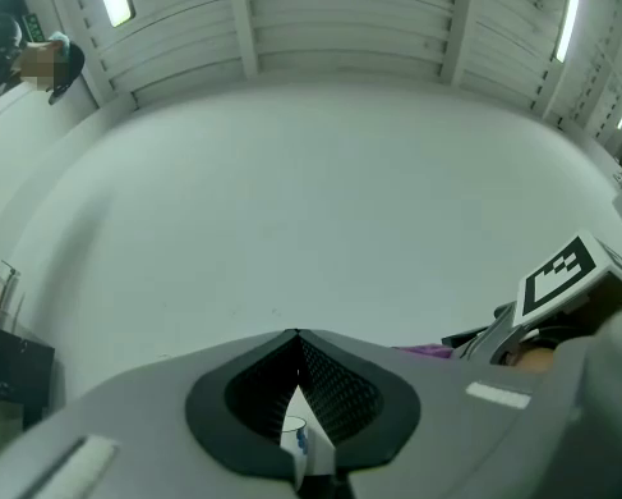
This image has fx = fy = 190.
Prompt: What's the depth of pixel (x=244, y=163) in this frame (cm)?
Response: 52.5

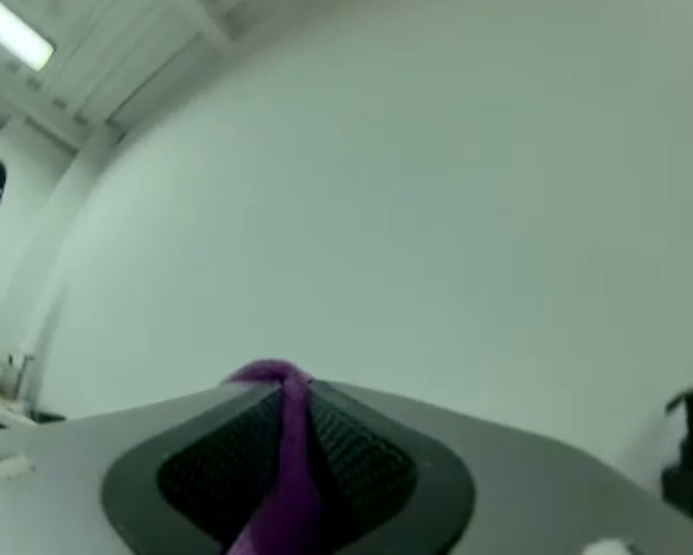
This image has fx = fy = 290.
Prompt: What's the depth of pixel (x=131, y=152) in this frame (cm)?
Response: 129.5

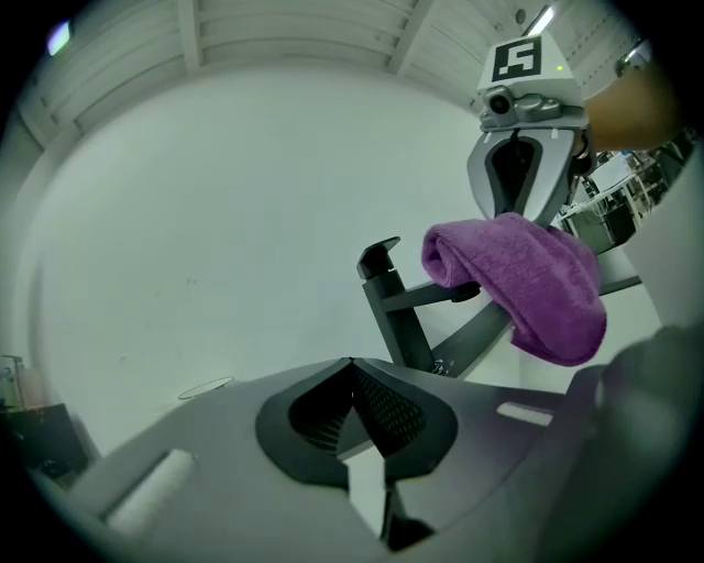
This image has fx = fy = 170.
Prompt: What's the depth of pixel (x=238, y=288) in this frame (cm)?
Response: 21.9

